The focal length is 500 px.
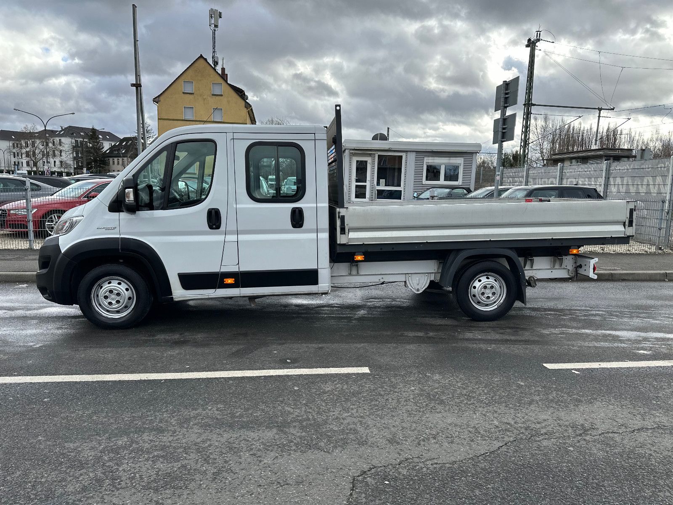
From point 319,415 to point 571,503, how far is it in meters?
1.68

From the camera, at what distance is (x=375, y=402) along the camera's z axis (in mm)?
3857

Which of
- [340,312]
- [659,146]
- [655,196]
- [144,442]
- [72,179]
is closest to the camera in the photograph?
[144,442]

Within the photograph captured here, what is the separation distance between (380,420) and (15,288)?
7.63 m

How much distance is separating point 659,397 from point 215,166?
468cm

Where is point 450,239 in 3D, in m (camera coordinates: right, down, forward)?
(1.32, -0.15, 5.85)

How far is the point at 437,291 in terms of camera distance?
7.19 metres

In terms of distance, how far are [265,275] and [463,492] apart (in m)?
3.48

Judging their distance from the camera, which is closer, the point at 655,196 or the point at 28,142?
the point at 655,196

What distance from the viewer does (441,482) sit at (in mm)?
2830

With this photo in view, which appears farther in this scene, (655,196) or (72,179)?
(72,179)

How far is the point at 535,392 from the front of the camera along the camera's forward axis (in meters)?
4.10

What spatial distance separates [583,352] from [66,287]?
18.2 ft

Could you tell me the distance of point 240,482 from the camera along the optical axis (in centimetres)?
280

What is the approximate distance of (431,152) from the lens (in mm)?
20141

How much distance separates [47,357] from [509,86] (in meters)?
9.46

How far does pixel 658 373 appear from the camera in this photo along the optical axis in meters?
4.57

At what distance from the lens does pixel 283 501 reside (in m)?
2.64

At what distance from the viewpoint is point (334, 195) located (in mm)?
6133

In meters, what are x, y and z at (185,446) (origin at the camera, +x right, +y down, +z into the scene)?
(-0.96, 1.23, 3.20)

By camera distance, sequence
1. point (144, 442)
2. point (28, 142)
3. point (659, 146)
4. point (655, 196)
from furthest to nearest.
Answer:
point (28, 142) → point (659, 146) → point (655, 196) → point (144, 442)

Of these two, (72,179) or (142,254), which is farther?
(72,179)

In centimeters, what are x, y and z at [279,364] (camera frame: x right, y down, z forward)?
(-53, 104, 471)
